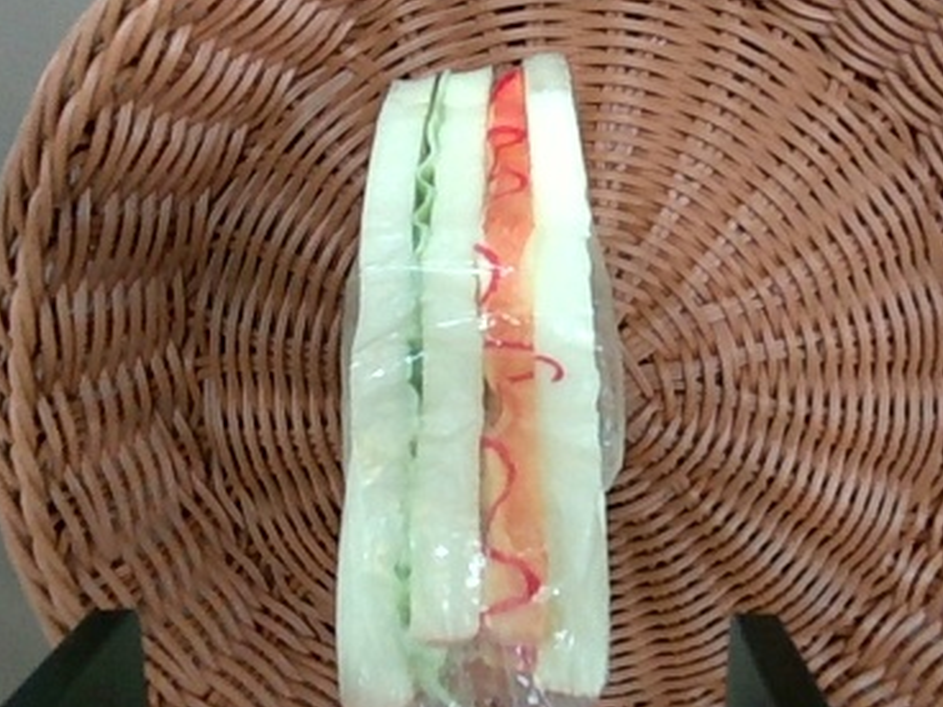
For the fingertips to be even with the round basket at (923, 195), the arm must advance 114 mm.
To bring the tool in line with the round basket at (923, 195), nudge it right.
